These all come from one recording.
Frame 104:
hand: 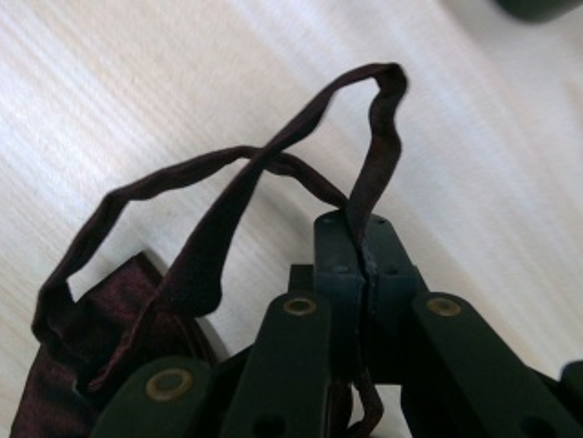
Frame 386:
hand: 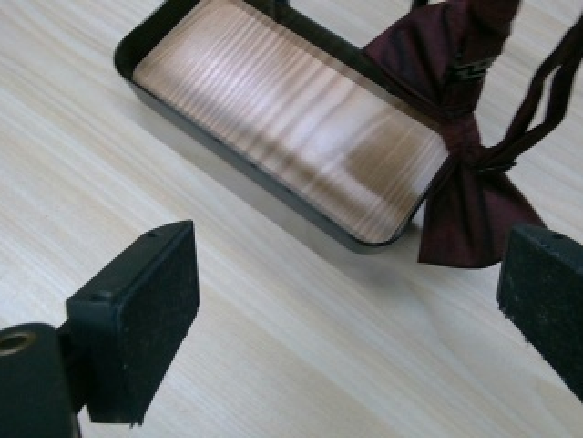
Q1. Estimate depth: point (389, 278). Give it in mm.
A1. 225 mm.

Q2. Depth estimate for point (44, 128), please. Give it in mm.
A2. 263 mm.

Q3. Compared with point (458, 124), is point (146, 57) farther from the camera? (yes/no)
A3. Yes.

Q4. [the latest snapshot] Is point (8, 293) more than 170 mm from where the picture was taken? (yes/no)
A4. Yes.

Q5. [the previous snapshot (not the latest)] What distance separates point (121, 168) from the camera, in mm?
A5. 125 mm.

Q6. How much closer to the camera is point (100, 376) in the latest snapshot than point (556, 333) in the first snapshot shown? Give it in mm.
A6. 70 mm.

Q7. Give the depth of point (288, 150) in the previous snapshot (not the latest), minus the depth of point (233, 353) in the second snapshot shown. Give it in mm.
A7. -91 mm.

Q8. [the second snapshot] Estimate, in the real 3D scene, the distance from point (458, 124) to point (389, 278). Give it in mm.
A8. 93 mm.

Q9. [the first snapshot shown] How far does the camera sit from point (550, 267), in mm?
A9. 135 mm.

